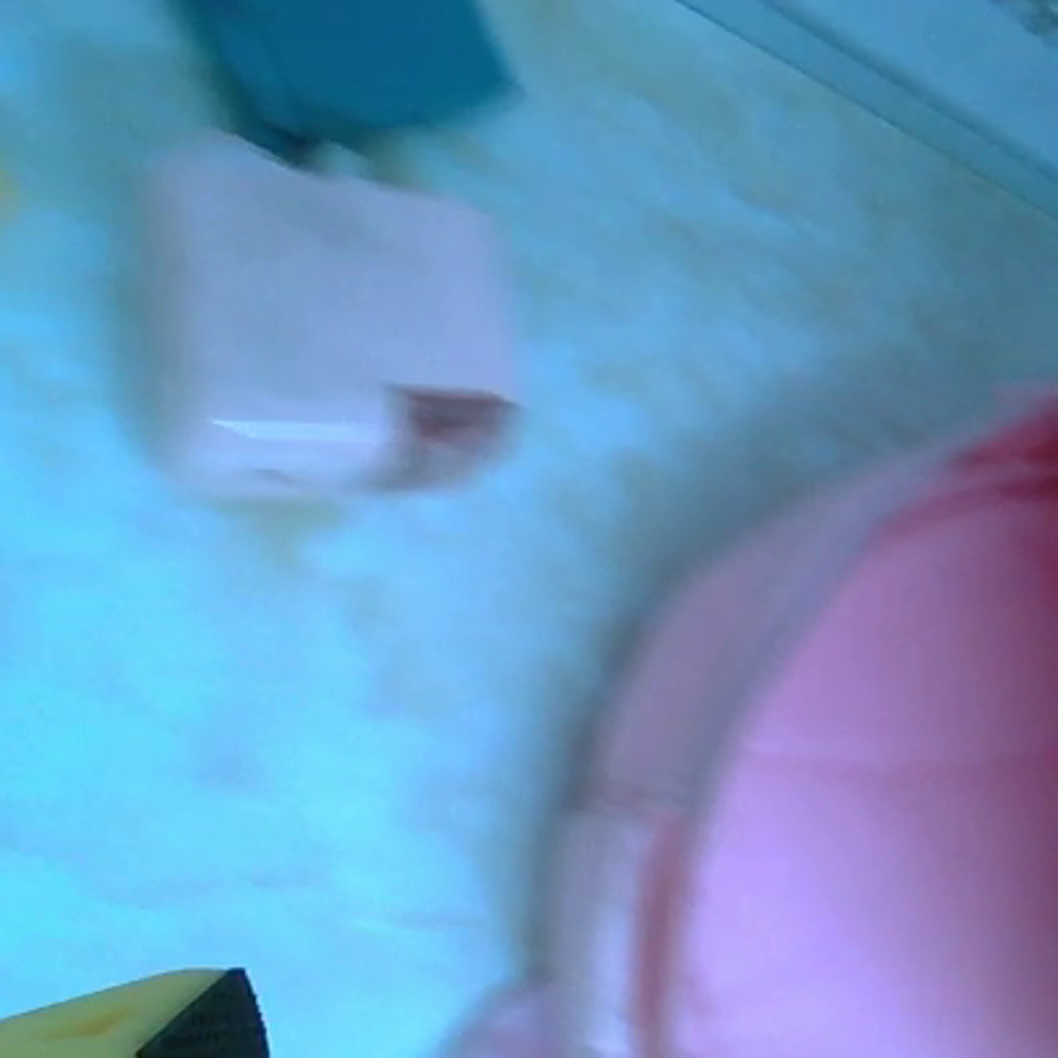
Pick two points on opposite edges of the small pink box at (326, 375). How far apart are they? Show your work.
True span ≈ 7.3 cm
Opposite edges: (326, 177), (326, 502)
Span in the image = 502 − 177 = 325 px
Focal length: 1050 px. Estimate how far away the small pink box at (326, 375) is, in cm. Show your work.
Distance from the camera = focal length × true span / span in the image = 1050 × 7.3 / 325 = 23.6 cm
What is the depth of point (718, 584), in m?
0.317
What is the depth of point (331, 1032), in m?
0.265
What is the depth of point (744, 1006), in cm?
29.2
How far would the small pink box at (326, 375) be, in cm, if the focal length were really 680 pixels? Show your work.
Distance from the camera = focal length × true span / span in the image = 680 × 7.3 / 325 = 15.3 cm
